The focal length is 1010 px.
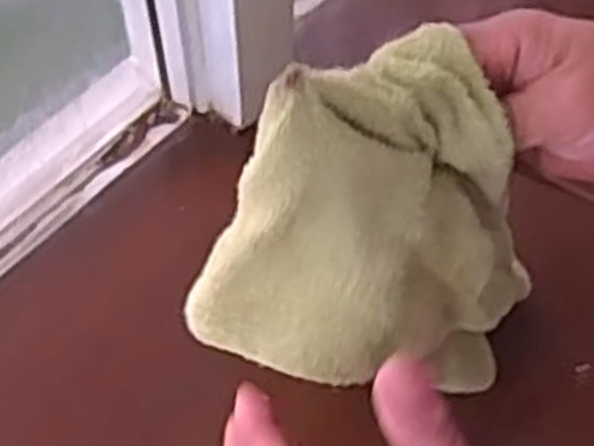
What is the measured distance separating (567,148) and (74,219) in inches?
11.60

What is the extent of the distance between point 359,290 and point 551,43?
0.110 m

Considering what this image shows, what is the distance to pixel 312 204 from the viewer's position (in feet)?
1.069

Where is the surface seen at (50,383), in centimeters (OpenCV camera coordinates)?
(-12.5, 8.1, 50.8)

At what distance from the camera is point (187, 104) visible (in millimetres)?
586

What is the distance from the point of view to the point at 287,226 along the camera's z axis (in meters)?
0.334

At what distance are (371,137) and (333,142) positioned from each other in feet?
0.074

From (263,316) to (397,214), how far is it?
73mm

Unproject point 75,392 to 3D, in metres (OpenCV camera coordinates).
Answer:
(-0.112, 0.085, 0.508)

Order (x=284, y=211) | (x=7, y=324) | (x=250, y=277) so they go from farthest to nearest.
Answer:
1. (x=7, y=324)
2. (x=250, y=277)
3. (x=284, y=211)

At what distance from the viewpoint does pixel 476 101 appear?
35.0 cm

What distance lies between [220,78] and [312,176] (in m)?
0.257

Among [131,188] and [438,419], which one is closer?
[438,419]

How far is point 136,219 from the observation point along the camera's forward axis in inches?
21.79

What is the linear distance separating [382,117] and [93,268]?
0.851 feet

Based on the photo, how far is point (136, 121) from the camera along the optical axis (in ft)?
1.917

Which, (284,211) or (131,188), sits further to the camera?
(131,188)

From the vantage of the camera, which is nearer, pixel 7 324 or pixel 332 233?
pixel 332 233

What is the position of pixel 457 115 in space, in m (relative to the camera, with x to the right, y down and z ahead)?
(0.055, -0.037, 0.349)

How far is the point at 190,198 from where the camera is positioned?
563mm

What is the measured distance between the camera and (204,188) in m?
0.566

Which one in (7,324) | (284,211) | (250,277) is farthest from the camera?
(7,324)

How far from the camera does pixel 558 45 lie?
0.356 m
